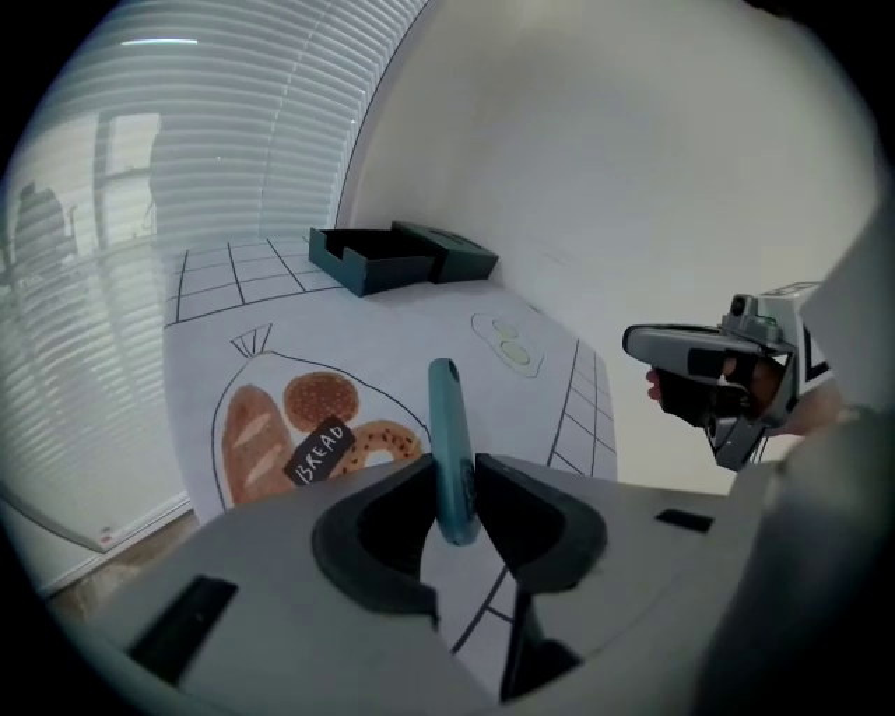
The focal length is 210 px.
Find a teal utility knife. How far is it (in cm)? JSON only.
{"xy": [448, 448], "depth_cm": 9.9}
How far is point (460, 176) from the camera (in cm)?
48.4
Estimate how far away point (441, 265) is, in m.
0.34
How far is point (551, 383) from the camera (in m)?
0.26
